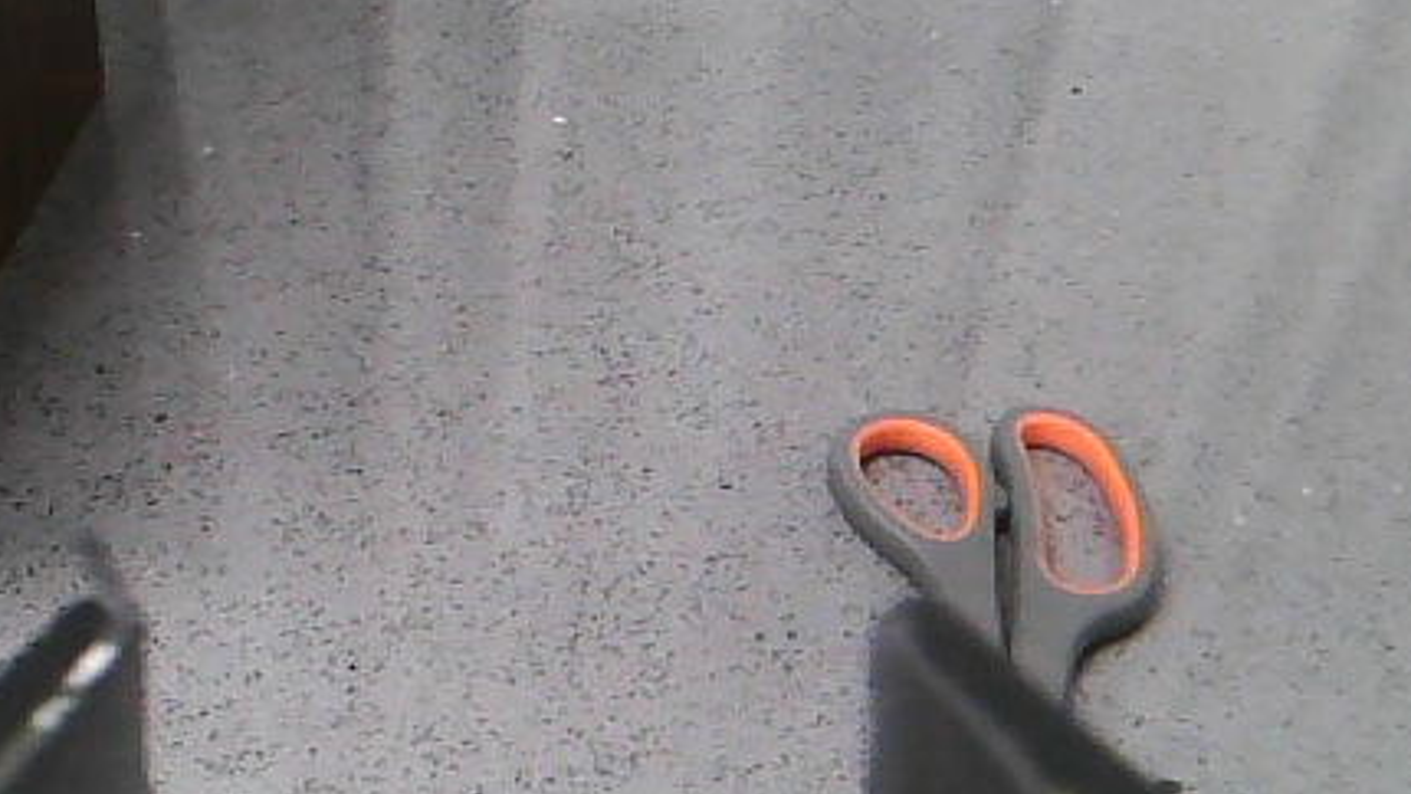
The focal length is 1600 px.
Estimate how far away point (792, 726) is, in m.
0.349
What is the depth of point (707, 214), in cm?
50.7
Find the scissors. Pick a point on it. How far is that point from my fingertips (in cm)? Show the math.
Where the fingertips would meet: pixel (537, 706), depth ≈ 11.7 cm
Scissors: pixel (992, 569), depth ≈ 37.5 cm
Ahead = object depth − fingertip depth = 37.5 − 11.7 = 25.8 cm
Right of the fingertips ≈ 10.8 cm
Down from the fingertips ≈ 3.8 cm
Straight-line distance = √(ahead² + right² + down²) = √(25.8² + 10.8² + 3.8²) = 28.2 cm
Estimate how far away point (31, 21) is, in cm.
46.8
